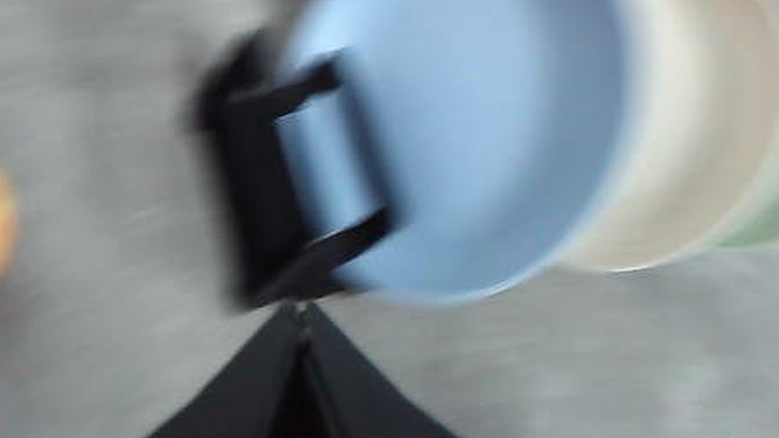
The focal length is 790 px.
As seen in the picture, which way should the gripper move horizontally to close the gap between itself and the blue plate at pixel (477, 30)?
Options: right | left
right
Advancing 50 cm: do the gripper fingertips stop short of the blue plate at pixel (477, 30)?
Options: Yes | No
No
